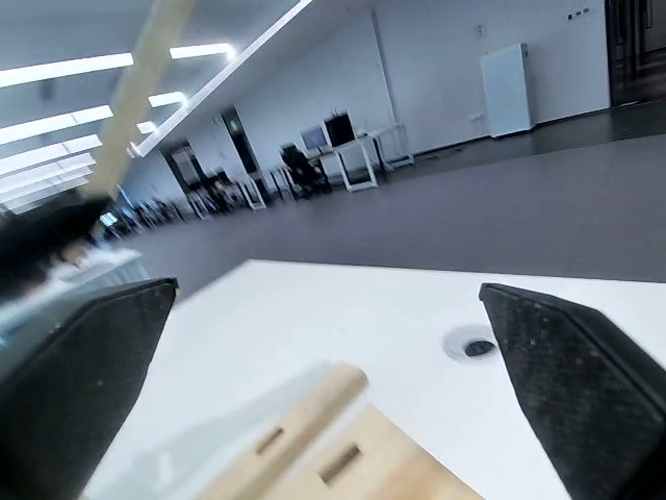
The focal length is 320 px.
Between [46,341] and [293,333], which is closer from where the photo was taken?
[46,341]

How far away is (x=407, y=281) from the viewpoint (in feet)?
1.564

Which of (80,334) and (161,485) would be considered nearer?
(80,334)

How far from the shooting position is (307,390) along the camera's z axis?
339 millimetres

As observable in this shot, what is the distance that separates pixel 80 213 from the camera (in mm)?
217

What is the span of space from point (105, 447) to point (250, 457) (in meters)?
0.245

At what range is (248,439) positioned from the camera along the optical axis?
30.4cm

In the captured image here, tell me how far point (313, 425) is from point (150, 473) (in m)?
0.176

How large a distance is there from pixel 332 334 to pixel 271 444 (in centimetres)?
16.5

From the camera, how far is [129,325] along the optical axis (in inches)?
2.98

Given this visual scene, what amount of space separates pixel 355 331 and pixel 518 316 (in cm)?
33.9

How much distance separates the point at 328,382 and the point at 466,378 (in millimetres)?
131

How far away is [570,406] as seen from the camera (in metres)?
0.062

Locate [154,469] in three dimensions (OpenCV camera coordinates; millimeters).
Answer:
(-178, 202, 316)

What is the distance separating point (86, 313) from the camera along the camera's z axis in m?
0.063

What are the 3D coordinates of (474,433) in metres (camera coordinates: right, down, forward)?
(0.105, 0.122, 0.233)

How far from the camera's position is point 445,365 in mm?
305

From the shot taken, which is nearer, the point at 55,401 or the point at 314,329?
the point at 55,401

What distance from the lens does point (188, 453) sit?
319 mm

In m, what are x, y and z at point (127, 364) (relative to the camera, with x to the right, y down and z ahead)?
(-0.048, 0.023, 0.075)

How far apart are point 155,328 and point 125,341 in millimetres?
13

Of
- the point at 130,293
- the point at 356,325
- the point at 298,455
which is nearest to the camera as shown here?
the point at 130,293

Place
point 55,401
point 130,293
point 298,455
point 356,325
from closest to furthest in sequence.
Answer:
point 55,401, point 130,293, point 298,455, point 356,325
